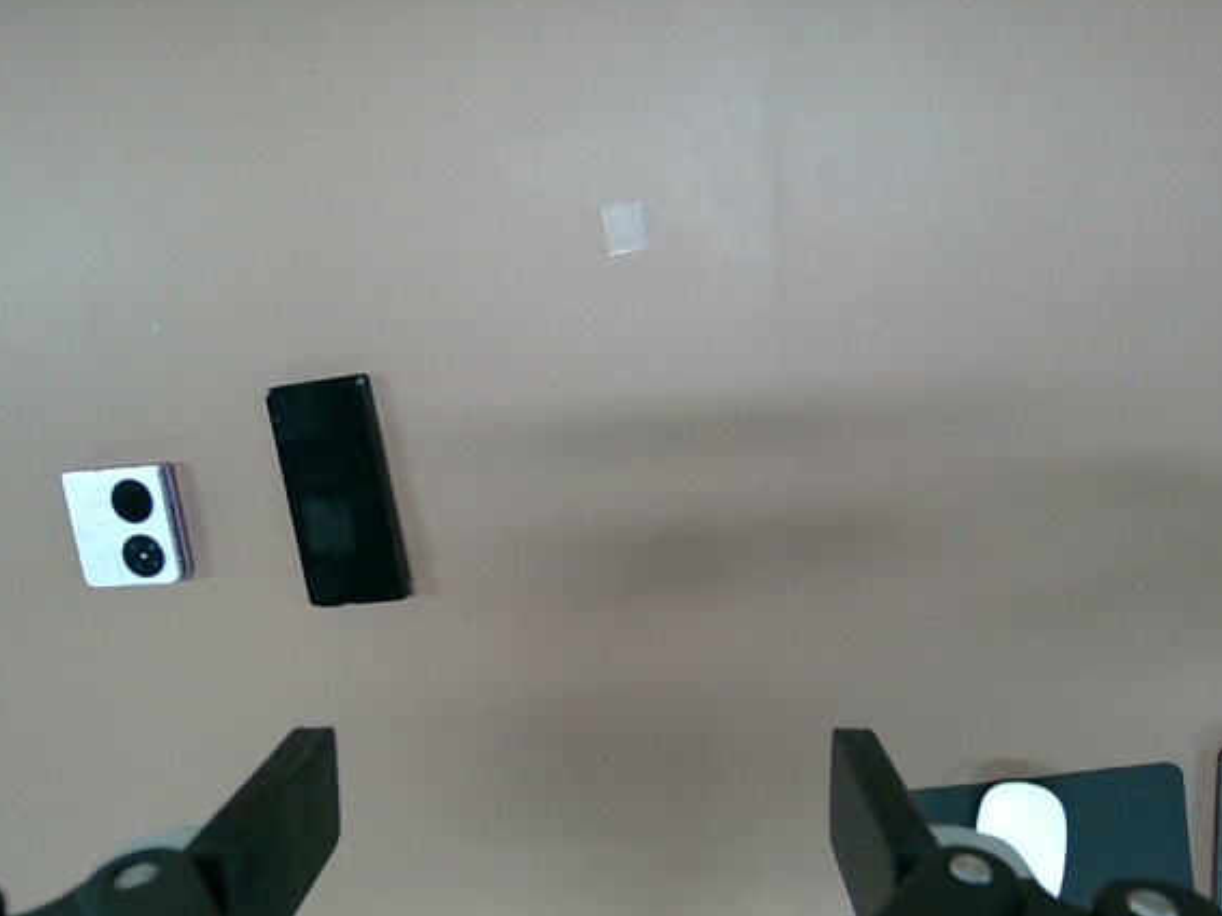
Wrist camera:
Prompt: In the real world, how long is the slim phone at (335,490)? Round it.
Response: Probably 15 cm.

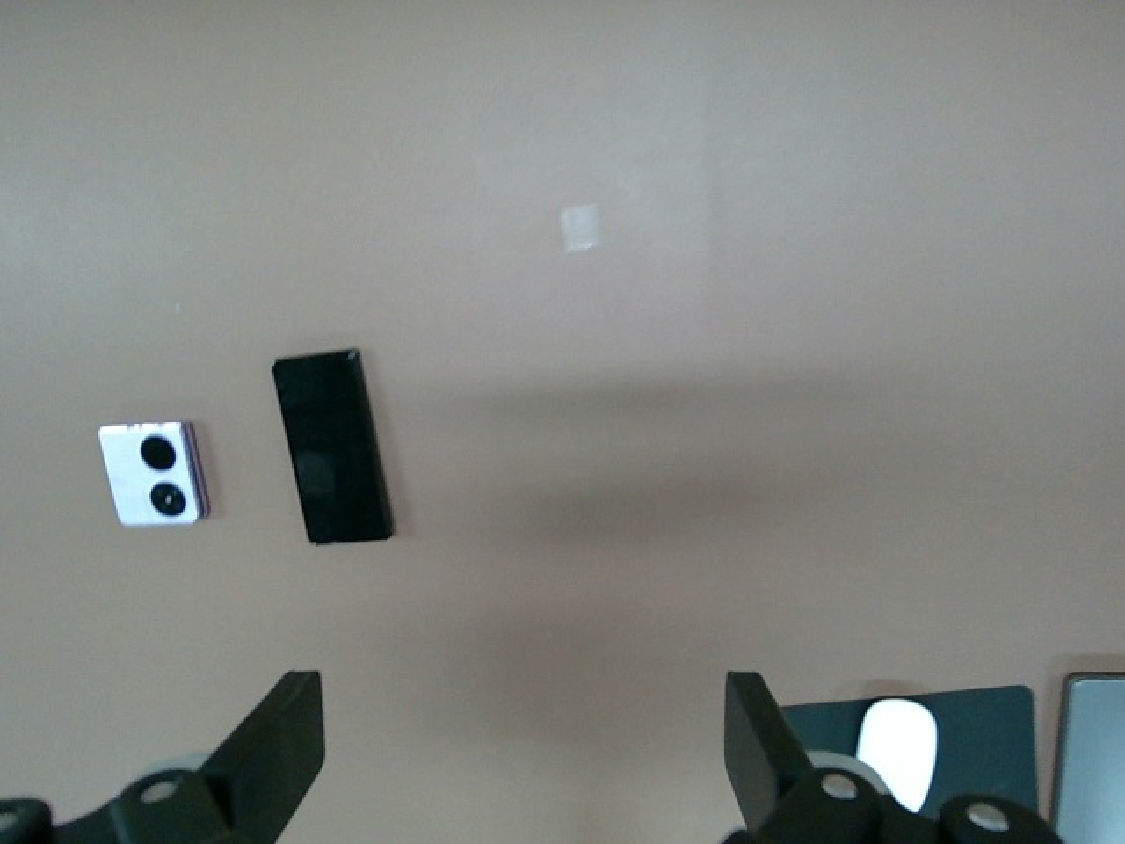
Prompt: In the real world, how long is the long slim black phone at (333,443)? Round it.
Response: Probably 16 cm.

